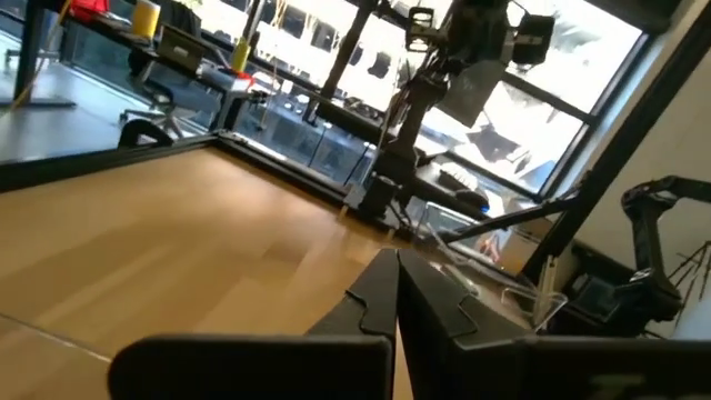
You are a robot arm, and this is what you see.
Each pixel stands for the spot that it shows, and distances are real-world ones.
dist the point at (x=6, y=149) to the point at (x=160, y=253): 2.323 m
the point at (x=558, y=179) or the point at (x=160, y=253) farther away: the point at (x=558, y=179)
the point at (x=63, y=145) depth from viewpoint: 2.231 m
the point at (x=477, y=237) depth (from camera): 0.755 m
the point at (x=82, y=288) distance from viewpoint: 0.296 m
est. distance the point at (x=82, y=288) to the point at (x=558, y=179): 3.654 m
